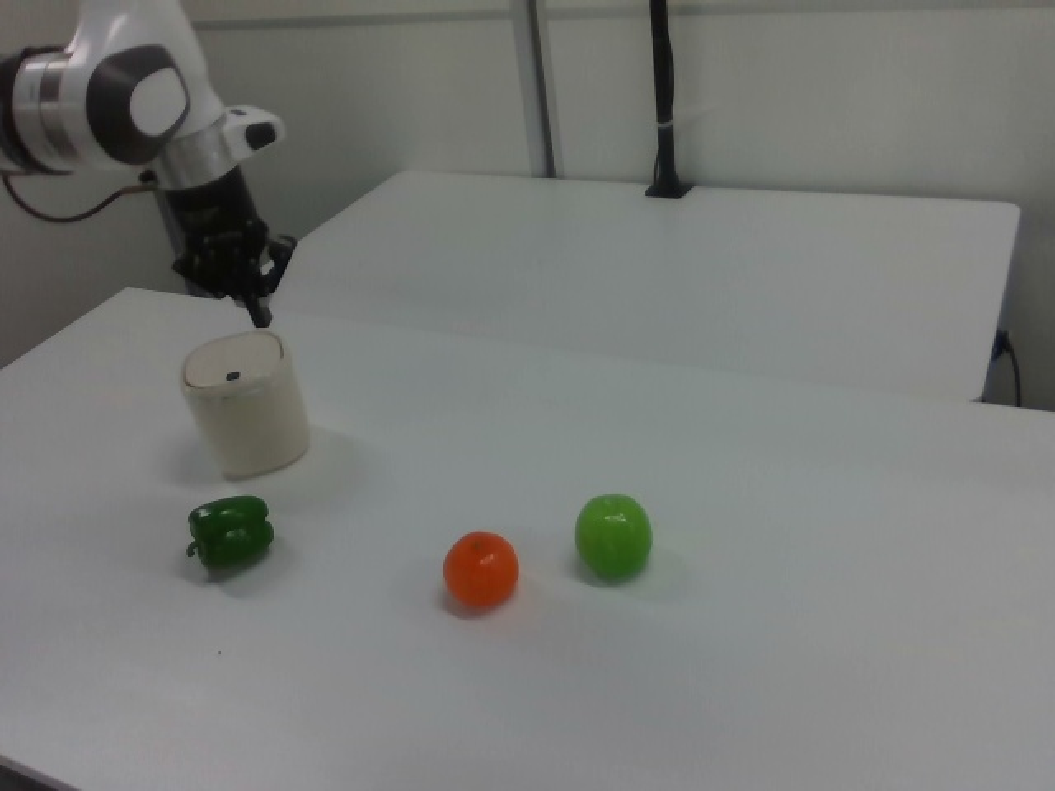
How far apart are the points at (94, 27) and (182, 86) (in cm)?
7.8
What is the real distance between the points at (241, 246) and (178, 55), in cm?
19.5
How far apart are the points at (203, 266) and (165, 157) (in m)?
0.154
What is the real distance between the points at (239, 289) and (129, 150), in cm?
23.8
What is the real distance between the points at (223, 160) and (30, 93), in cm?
17.6
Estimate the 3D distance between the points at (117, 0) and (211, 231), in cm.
21.9
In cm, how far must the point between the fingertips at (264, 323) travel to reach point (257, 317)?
1.9
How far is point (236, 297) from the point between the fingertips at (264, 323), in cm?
4.7
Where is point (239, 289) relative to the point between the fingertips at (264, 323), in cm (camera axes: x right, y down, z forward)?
-1.5, -3.3, -4.1
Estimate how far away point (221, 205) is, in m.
0.948
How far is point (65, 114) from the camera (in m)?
0.787
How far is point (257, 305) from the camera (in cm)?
104.4
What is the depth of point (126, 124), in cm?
79.7
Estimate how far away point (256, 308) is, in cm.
104.6
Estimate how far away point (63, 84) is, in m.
0.785
